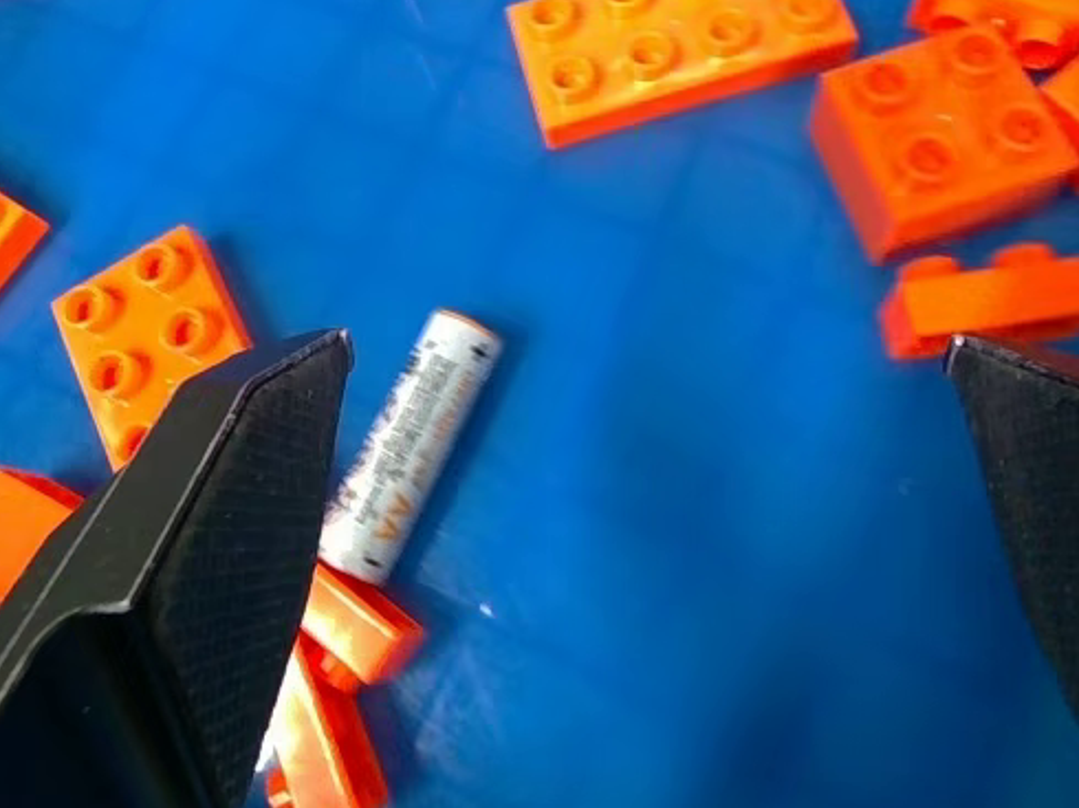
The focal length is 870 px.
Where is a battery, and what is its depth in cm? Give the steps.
Position in the image: (379, 500)
Endpoints: (344, 570), (469, 320)
Apparent size = √((469 - 344)² + (570 - 320)²) = 280 px
Actual size ≈ 4.7 cm
Depth = focal length × actual size / apparent size = 870 × 4.7 / 280 = 14.6 cm
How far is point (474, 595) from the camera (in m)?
0.149
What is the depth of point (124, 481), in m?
0.069
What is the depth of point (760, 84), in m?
0.172
